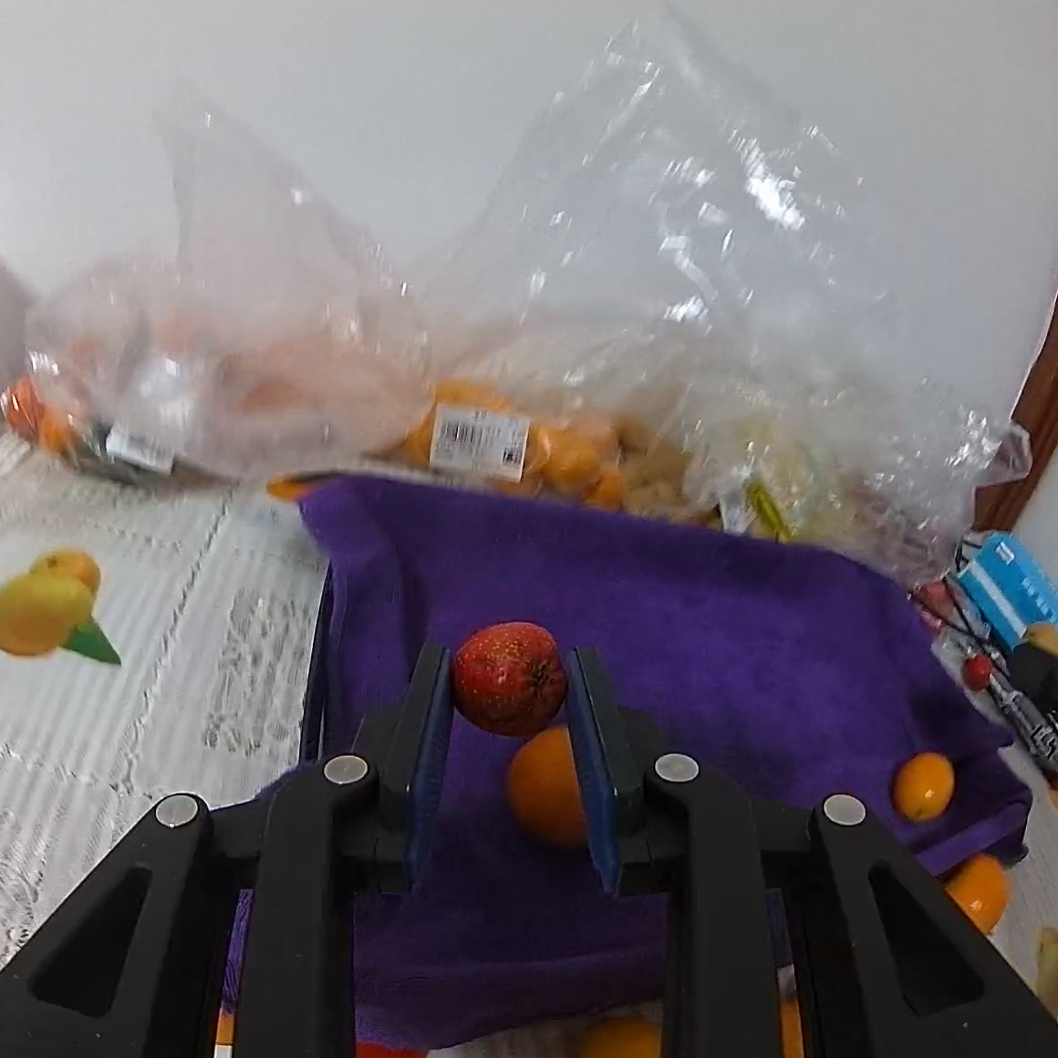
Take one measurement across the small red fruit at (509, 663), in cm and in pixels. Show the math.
Physical size ≈ 2.4 cm
Edge pixels: (509, 623), (509, 735)
Size in pixels = 735 - 623 = 112 px
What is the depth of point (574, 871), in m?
0.156
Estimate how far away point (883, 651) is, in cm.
28.2
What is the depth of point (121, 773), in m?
0.139
